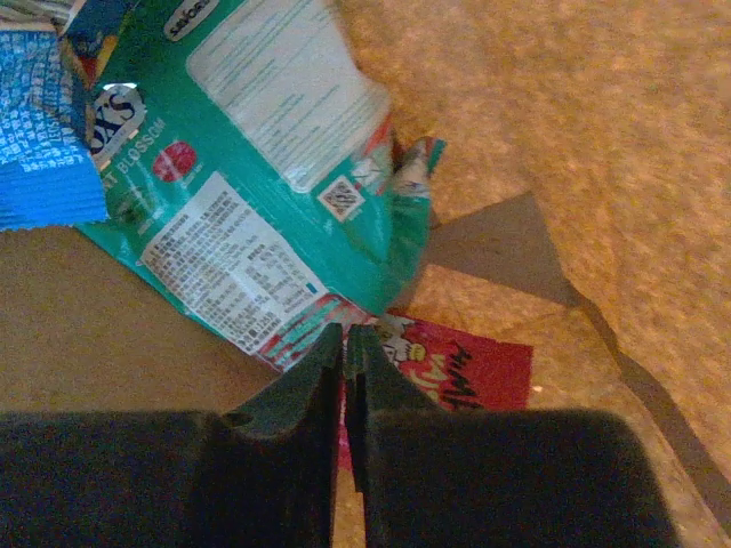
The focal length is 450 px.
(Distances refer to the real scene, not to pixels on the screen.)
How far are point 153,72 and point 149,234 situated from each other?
2.49 inches

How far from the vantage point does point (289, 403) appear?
0.081 meters

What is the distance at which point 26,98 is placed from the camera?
0.450 ft

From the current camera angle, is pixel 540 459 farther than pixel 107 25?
No

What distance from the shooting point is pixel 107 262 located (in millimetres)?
164

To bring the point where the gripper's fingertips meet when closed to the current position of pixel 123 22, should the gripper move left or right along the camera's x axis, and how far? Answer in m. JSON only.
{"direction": "left", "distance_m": 0.086}

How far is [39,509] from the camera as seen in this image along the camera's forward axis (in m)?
0.030

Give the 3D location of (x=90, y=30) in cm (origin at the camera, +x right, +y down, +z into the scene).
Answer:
(-10.0, -8.9, 16.1)

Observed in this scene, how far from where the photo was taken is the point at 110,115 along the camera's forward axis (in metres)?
0.166

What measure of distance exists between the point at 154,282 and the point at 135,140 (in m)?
0.055

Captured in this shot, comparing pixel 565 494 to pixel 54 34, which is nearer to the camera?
pixel 565 494

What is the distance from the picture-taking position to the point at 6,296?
0.446 feet

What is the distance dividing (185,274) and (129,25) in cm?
9.8

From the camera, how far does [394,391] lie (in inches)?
3.46

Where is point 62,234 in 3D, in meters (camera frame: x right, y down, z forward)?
(-0.105, -0.014, 0.153)

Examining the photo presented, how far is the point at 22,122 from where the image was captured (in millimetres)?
133

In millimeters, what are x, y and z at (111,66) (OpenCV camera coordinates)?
(-96, -79, 167)

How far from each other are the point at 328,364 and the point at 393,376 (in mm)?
16

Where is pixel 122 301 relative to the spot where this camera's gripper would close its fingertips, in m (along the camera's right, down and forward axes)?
(-0.084, -0.009, 0.016)

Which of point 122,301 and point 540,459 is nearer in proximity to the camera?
point 540,459

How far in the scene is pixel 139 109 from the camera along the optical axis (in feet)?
0.568

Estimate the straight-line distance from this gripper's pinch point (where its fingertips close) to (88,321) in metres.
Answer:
0.090

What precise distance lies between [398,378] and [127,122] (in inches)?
5.81
